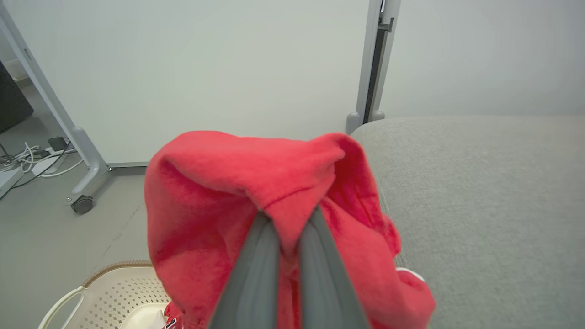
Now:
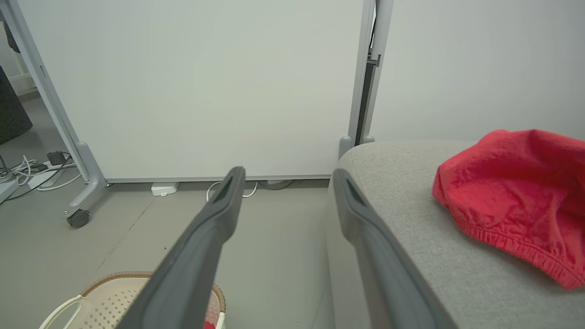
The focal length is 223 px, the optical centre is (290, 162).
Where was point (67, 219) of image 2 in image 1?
[71, 206]
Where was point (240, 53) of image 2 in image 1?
[235, 22]
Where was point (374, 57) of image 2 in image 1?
[386, 21]
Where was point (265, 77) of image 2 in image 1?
[263, 49]
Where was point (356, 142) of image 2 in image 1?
[365, 119]
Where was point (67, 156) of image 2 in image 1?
[68, 141]
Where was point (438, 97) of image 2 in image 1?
[456, 66]
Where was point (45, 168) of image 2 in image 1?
[48, 154]
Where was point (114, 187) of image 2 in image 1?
[116, 171]
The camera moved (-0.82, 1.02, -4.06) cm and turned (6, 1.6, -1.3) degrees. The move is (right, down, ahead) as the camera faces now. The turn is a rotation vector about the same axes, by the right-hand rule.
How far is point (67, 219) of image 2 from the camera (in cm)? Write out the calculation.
Same point in image 1: (71, 206)
Lens distortion: too large to triangulate
Depth ≈ 71.3 cm
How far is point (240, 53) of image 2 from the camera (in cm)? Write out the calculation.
Same point in image 1: (235, 22)
Lens distortion: small
Without the rotation = (235, 22) rotated by (-6, -1.6, 1.3) degrees = (234, 51)
Shift in x = 234 - 240 = -6 px, too small to triangulate
Depth ≈ 63.4 cm
